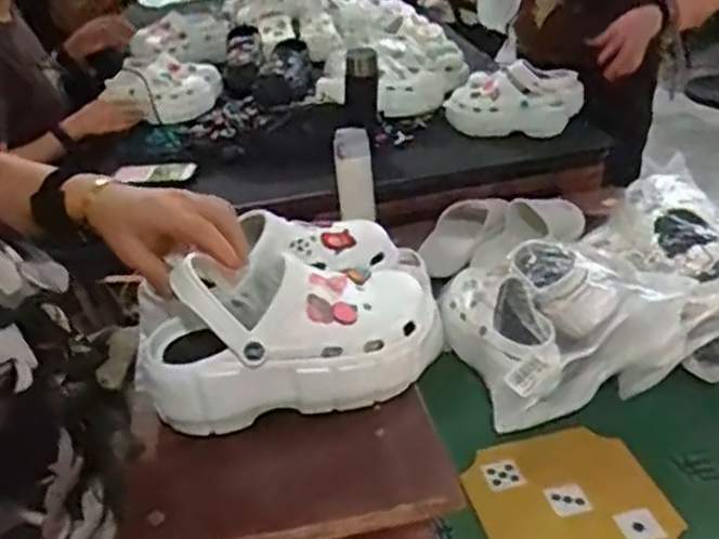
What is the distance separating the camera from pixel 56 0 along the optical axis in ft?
7.32

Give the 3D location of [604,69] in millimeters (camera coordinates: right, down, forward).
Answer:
(429, -350, 1313)

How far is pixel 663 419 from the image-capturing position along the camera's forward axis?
984mm

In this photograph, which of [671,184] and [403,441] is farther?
[671,184]

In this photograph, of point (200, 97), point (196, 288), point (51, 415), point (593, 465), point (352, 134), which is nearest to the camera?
point (51, 415)

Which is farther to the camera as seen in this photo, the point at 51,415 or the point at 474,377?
the point at 474,377

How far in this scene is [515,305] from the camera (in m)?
1.01

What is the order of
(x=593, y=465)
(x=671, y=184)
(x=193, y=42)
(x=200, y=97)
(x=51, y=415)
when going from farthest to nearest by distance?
(x=193, y=42) → (x=200, y=97) → (x=671, y=184) → (x=593, y=465) → (x=51, y=415)

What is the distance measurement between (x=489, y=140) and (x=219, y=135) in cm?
54.8

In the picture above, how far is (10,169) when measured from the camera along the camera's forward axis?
2.254 ft

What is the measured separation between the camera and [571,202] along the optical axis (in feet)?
4.57

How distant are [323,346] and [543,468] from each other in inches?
16.41

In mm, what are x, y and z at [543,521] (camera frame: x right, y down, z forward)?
(208, 285, 850)

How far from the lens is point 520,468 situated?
0.90m

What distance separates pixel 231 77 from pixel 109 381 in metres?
0.81

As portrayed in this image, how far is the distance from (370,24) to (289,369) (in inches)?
59.22

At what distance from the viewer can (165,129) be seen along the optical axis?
5.069 ft

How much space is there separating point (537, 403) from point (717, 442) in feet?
0.81

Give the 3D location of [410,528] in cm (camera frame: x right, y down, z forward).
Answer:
(4.2, 21.2, 61.4)

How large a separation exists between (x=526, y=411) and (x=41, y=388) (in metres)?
0.59

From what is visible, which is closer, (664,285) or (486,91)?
(664,285)

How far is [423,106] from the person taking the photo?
1.53 m

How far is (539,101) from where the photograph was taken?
143.2cm
